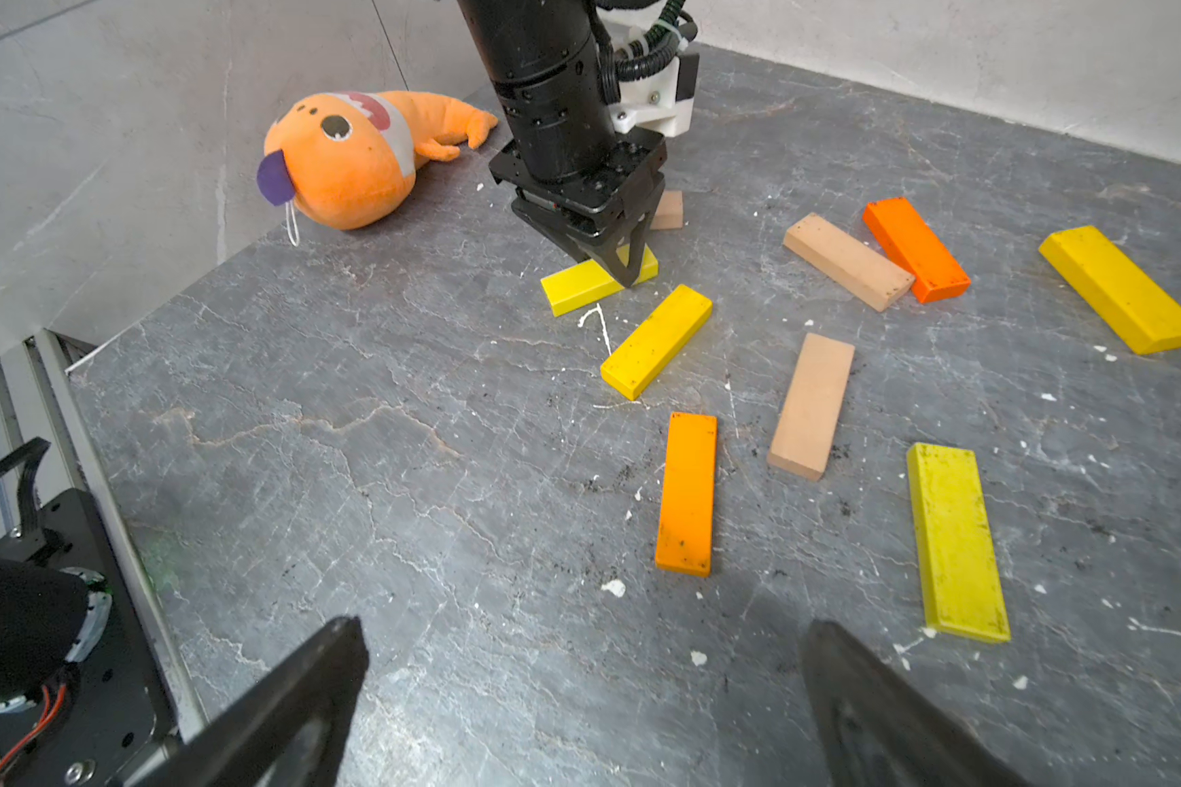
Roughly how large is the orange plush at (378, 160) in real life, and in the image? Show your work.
Actual size ≈ 17.2 cm
Opposite edges: (260, 162), (454, 159)
Size in the image = √((454 - 260)² + (162 - 159)²) = 194 px
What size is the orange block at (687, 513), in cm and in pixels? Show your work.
Actual size ≈ 8.7 cm
Opposite edges: (681, 572), (698, 415)
Size in the image = √((698 - 681)² + (572 - 415)²) = 158 px
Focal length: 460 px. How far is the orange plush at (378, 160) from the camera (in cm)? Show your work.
Distance = focal length × actual size / size in the image = 460 × 17.2 / 194 = 40.8 cm
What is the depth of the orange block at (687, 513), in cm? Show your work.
Distance = focal length × actual size / size in the image = 460 × 8.7 / 158 = 25.3 cm
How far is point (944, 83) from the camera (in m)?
0.453
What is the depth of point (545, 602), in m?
0.252
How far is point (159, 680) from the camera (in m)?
0.256
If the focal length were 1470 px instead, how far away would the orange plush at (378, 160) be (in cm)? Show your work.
Distance = focal length × actual size / size in the image = 1470 × 17.2 / 194 = 130.3 cm
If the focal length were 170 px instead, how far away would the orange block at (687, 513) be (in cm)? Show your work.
Distance = focal length × actual size / size in the image = 170 × 8.7 / 158 = 9.4 cm
